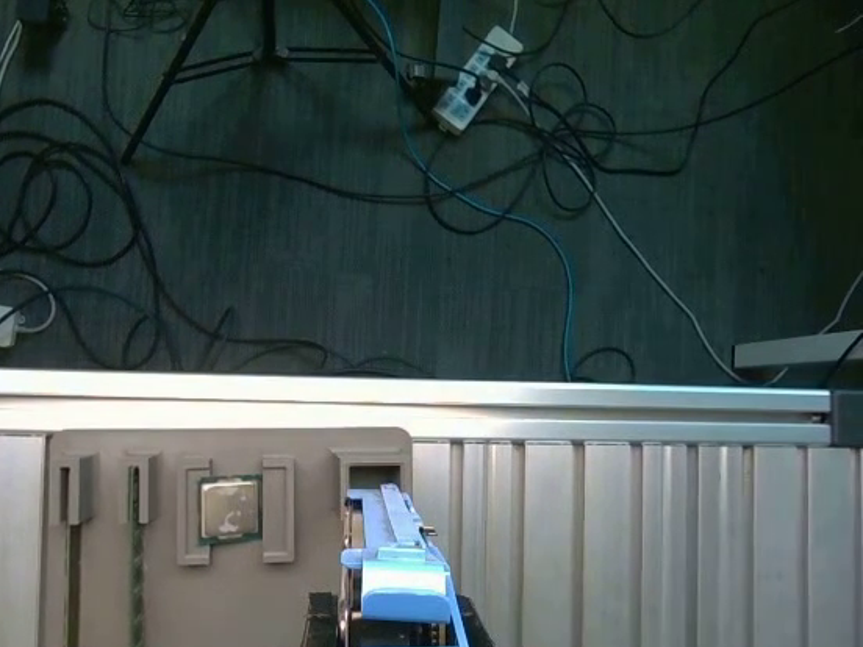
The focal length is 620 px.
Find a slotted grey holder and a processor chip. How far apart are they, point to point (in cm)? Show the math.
Slotted grey holder: pixel (146, 489), depth ≈ 33.5 cm
Processor chip: pixel (230, 508), depth ≈ 35.0 cm
Difference in the image plane ≈ 4.5 cm
Depth difference = 35.0 − 33.5 = 1.5 cm
Total distance = √(difference in the image plane² + depth difference²) = √(4.5² + 1.5²) = 4.7 cm
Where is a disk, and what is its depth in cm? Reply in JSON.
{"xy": [397, 579], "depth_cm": 13.5}
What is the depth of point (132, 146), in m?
1.154
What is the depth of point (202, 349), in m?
1.177
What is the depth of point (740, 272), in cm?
131.7
